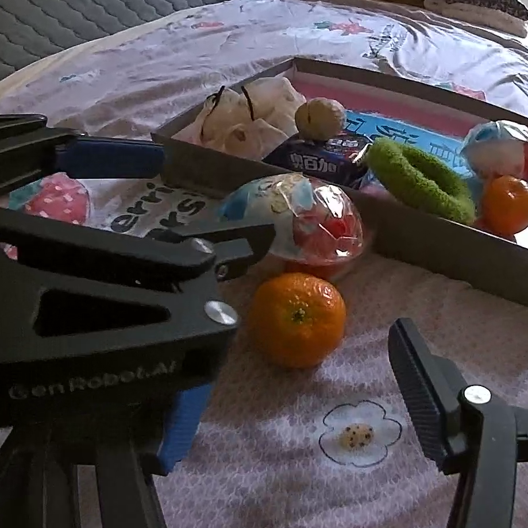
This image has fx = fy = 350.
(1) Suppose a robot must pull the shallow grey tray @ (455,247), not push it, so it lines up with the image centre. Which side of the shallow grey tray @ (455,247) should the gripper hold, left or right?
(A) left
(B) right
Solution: A
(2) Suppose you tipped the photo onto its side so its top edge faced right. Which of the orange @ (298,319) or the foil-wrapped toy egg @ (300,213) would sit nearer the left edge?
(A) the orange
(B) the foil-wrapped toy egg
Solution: A
